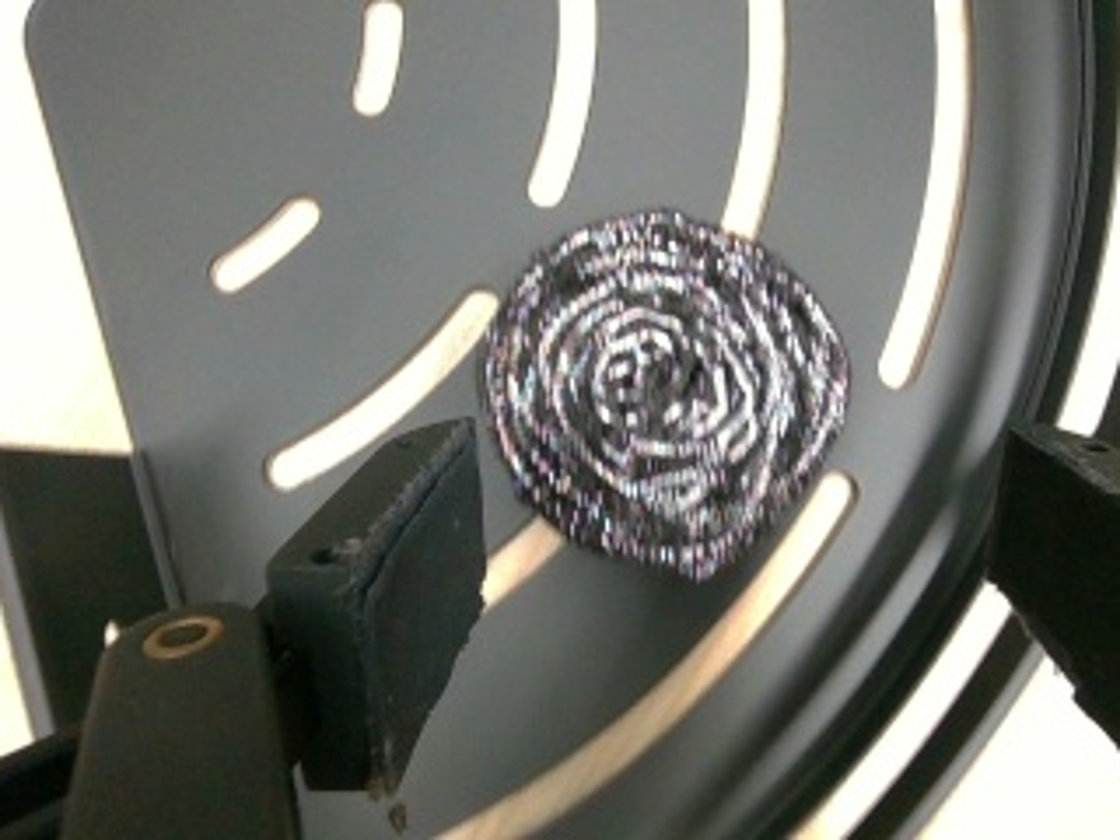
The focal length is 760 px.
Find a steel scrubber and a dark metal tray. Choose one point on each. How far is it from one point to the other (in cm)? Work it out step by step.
Steel scrubber: pixel (666, 390), depth: about 11.4 cm
Dark metal tray: pixel (194, 159), depth: about 15.4 cm
Offset in the image plane: about 10.9 cm
Depth offset = 15.4 - 11.4 = 4.0 cm
Distance = sqrt(offset in the image plane^2 + depth offset^2) = sqrt(10.9^2 + 4.0^2) = 11.6 cm
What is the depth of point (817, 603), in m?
0.152
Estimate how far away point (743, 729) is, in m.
0.149
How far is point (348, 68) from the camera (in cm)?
15.7
